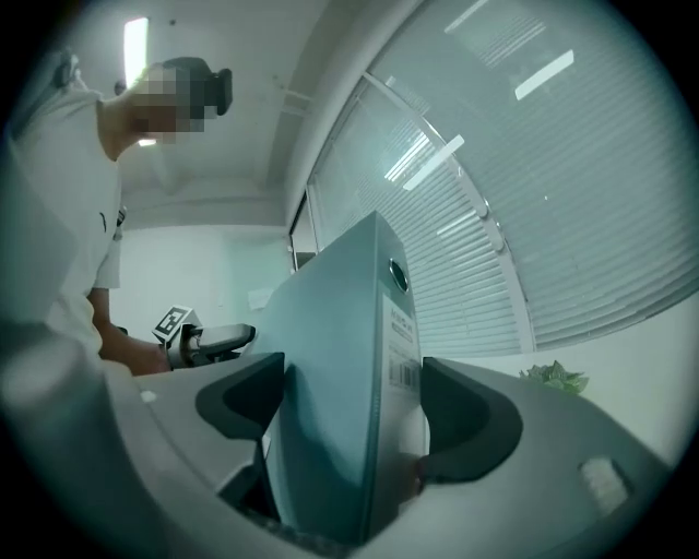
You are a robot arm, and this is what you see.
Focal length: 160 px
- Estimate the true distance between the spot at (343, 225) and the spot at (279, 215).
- 1781 mm
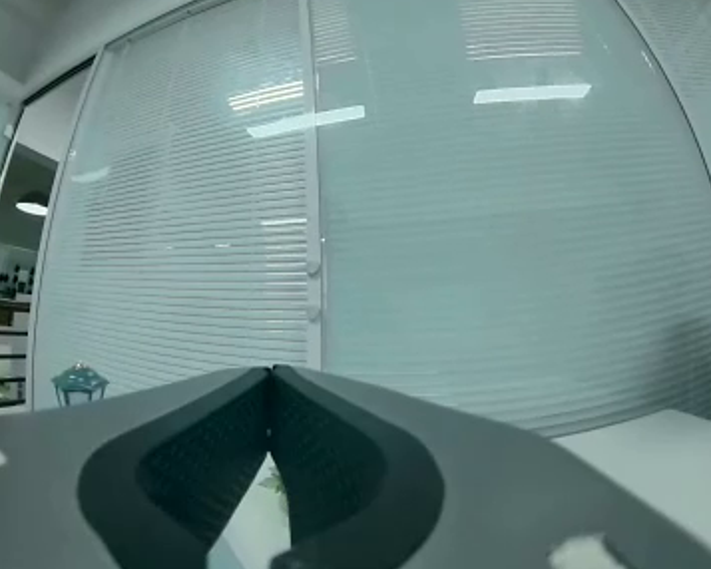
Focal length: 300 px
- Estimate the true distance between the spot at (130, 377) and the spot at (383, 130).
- 942 mm
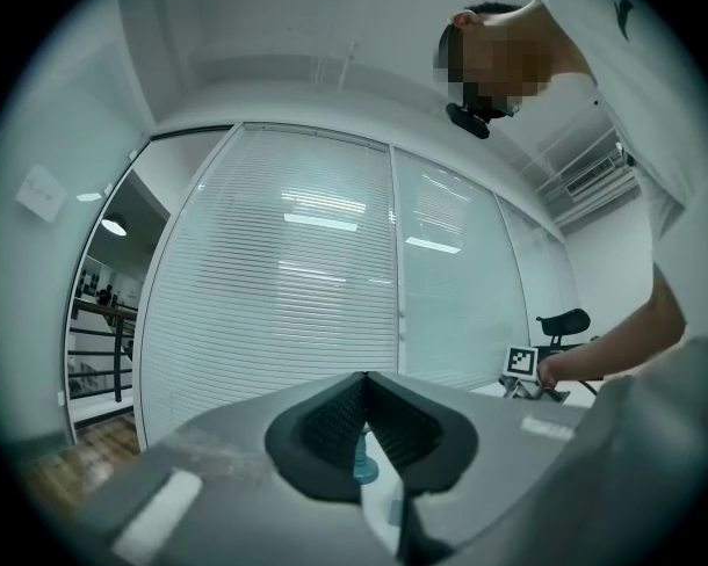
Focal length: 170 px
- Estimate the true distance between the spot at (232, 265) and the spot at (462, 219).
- 1292 mm
